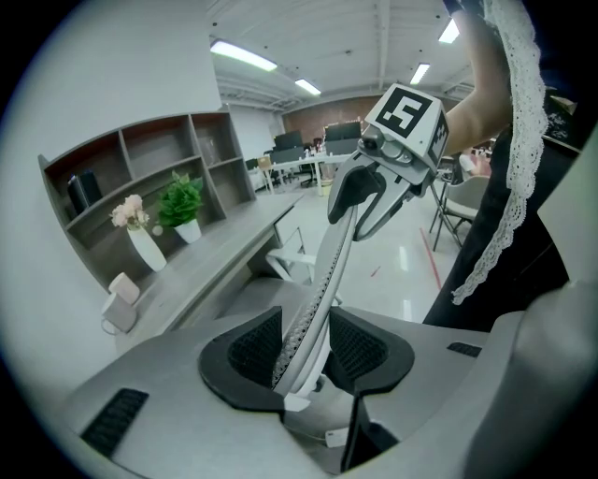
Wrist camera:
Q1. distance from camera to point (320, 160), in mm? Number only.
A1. 2425

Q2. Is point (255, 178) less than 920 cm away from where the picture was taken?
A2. Yes.

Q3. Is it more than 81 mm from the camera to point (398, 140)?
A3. Yes.

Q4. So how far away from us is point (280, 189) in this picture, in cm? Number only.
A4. 386.6

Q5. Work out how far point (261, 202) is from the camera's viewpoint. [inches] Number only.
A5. 32.0

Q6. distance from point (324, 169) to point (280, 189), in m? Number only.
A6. 1.555

